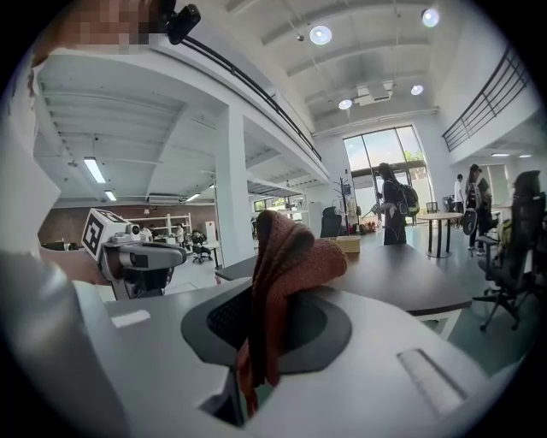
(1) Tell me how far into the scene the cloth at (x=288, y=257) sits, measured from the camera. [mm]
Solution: 80 mm
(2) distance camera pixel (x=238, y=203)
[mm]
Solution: 1238 mm
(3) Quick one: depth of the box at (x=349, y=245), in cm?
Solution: 87.4 cm
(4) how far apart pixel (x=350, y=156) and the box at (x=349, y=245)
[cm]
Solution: 648.9 cm
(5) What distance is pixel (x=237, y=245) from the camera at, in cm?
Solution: 116.5 cm
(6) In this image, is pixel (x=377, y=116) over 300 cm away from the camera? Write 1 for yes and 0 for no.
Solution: 1
